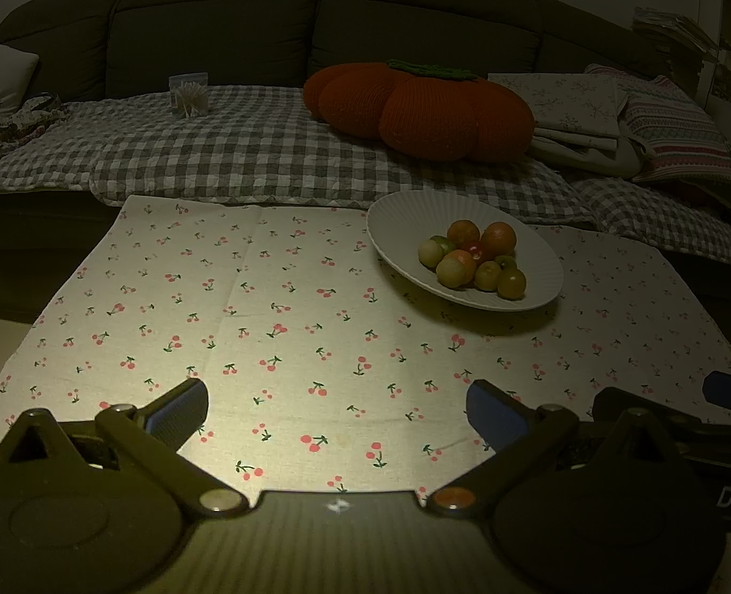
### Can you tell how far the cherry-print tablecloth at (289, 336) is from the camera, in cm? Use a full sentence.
From where the picture was taken, the cherry-print tablecloth at (289, 336) is about 31.4 cm away.

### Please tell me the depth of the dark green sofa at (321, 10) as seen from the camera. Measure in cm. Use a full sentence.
From the viewpoint of this photo, the dark green sofa at (321, 10) is 80.5 cm away.

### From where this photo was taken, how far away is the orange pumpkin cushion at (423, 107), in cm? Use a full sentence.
Along the camera's viewing axis, the orange pumpkin cushion at (423, 107) is 44.9 cm out.

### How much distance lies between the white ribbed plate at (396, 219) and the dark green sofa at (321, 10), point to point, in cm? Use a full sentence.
Measured in 3D, the distance from the white ribbed plate at (396, 219) to the dark green sofa at (321, 10) is 75.5 cm.

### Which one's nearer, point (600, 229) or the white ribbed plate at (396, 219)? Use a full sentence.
Of point (600, 229) and the white ribbed plate at (396, 219), nearest the camera position is the white ribbed plate at (396, 219).

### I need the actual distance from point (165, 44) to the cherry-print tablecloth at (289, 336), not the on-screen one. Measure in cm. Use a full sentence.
Between point (165, 44) and the cherry-print tablecloth at (289, 336), the distance is 92.0 cm.

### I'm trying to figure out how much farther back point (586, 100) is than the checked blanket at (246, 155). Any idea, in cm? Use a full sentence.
The additional distance from the camera to point (586, 100), beyond the checked blanket at (246, 155), is 16.5 cm.

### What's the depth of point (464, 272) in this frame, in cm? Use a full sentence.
The depth at point (464, 272) is 35.3 cm.

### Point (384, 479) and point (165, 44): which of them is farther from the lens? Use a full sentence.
In terms of distance to the camera, between point (384, 479) and point (165, 44) the larger belongs to point (165, 44).

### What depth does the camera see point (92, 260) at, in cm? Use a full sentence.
Looking through the camera, point (92, 260) is about 35.2 cm away.

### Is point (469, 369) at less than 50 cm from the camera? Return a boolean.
True

